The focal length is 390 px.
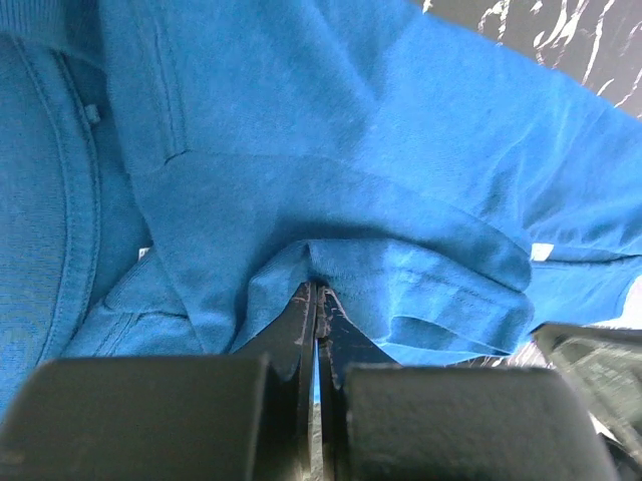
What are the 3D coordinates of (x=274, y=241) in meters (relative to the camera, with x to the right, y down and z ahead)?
(-0.019, -0.001, 0.154)

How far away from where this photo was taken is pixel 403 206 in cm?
17.6

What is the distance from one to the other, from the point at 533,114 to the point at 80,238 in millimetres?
193

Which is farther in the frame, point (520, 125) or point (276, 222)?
point (520, 125)

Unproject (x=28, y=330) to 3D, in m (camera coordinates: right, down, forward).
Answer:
(-0.097, 0.028, 0.127)

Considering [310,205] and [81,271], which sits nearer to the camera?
[81,271]

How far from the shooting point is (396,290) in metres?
0.178

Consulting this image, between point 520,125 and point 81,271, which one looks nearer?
point 81,271

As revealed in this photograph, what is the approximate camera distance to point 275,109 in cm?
12.0

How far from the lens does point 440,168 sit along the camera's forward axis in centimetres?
16.9

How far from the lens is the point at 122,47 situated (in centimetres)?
8.9

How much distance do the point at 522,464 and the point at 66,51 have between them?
122mm

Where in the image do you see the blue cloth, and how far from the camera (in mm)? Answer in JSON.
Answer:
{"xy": [401, 150], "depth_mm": 151}

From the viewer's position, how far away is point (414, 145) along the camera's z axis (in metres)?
0.153

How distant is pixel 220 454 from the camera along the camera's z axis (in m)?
0.029

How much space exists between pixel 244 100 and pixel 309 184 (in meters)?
0.043

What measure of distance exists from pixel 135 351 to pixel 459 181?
0.156 metres

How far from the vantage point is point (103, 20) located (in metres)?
0.084
